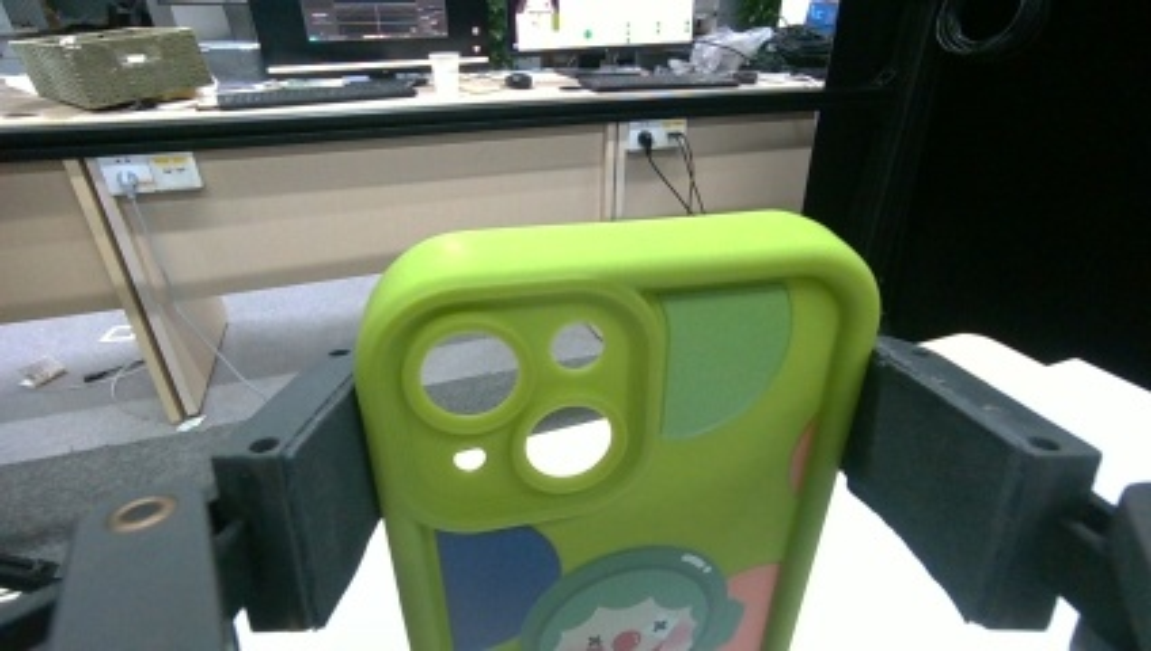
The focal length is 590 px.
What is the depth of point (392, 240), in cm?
154.4
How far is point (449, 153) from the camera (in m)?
1.48
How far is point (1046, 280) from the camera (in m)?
1.10
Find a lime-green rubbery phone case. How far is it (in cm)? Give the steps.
Location: (633, 549)
Edge pixels: (367, 431), (848, 431)
Apparent size = 848 - 367 = 481 px
Physical size ≈ 7.3 cm
Depth = focal length × physical size / apparent size = 590 × 7.3 / 481 = 9.0 cm
